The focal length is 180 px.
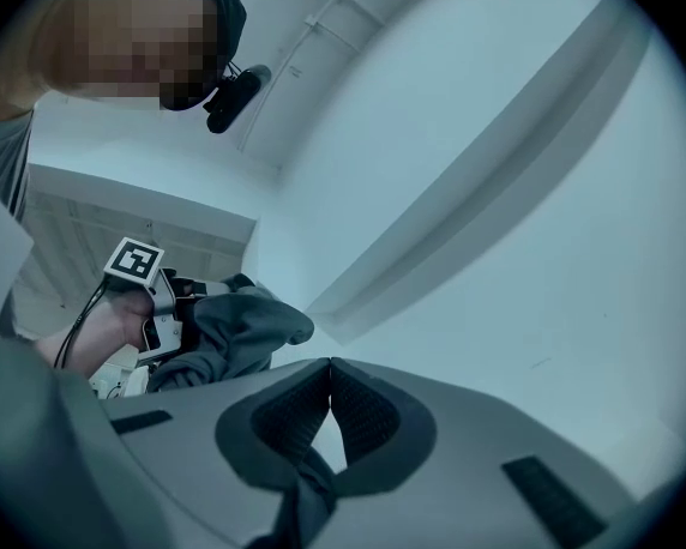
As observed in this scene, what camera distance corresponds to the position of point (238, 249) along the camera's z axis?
224.4 cm

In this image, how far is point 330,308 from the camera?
73.5 centimetres

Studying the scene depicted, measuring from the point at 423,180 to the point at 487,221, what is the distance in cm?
20.0

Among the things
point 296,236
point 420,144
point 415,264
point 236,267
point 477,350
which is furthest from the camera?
point 236,267

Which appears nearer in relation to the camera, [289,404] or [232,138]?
[289,404]

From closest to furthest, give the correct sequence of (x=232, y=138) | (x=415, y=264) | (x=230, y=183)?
(x=415, y=264)
(x=230, y=183)
(x=232, y=138)

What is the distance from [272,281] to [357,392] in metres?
0.695

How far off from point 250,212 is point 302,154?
1.965ft

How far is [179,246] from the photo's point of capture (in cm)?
186.4

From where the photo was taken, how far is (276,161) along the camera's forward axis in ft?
5.067

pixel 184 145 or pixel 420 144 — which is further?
pixel 184 145

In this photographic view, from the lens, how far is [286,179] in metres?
1.308

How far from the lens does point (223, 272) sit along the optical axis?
8.191 ft

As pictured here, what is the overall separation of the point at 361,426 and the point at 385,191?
0.523m

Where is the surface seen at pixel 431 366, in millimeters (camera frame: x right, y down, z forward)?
(243, 250, 443)

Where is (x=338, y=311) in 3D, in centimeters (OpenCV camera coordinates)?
(-1.7, 15.8, 77.1)

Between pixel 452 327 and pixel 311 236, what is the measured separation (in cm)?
62.1

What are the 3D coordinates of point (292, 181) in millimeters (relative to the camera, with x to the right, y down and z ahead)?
(-354, -659, 1163)

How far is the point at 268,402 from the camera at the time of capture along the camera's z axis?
6.2 centimetres

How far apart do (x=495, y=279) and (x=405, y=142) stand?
444 millimetres

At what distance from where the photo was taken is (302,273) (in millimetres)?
759

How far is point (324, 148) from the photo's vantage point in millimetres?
886

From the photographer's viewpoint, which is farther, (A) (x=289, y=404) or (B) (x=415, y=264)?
(B) (x=415, y=264)
